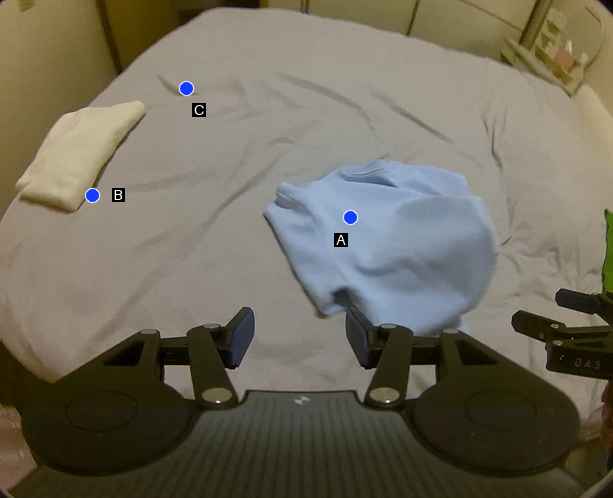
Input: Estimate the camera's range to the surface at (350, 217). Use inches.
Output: The depth is 17.7 inches.
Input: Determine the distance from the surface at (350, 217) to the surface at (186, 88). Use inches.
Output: 22.7 inches
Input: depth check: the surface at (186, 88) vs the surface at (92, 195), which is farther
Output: The surface at (186, 88) is further away.
